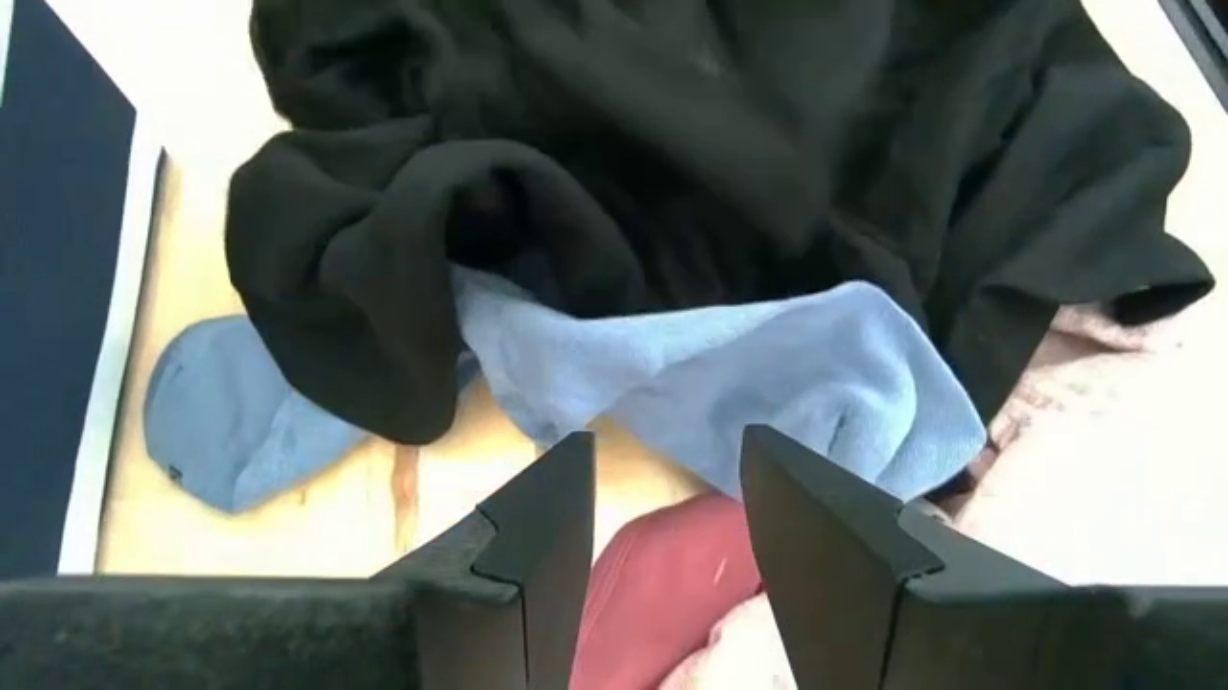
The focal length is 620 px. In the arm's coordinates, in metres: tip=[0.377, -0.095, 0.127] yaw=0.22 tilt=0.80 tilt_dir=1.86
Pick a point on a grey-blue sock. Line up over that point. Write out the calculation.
Grey-blue sock: at (770, 374)
Going straight down, the gripper lands at: (671, 549)
Offset right in the image ≈ 0.030 m
Offset up in the image ≈ 0.044 m
Image right, in the arm's axes = (cos(yaw), sin(yaw)) = (cos(0.22), sin(0.22)) = (0.976, 0.218)
Image up, in the arm's axes = (-sin(yaw), cos(yaw)) = (-0.218, 0.976)
Move = offset right × image right + offset up × image up = 0.030 × (0.976, 0.218) + 0.044 × (-0.218, 0.976) = (0.020, 0.049) m
New position = tip + move = (0.377, -0.095) + (0.020, 0.049) = (0.397, -0.046) m
Length of the move = √(0.020² + 0.049²) = 0.053 m
Lined up before the move (within 0.02 m)? 0.053 ≥ 0.02, so no
